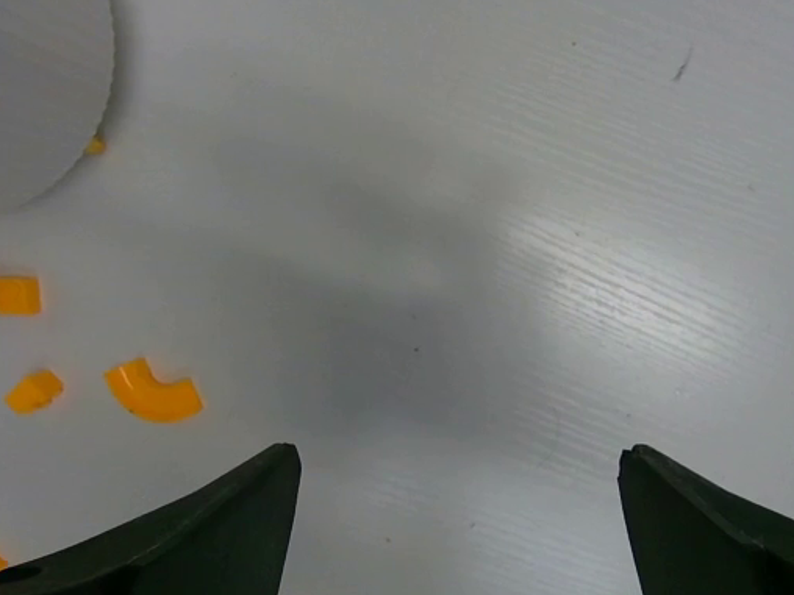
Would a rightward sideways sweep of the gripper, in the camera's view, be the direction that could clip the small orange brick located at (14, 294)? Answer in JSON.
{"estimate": "no"}
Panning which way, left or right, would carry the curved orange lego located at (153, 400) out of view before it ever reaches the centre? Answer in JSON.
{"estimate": "right"}
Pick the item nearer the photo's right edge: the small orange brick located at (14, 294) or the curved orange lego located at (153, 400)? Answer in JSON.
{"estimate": "the curved orange lego"}
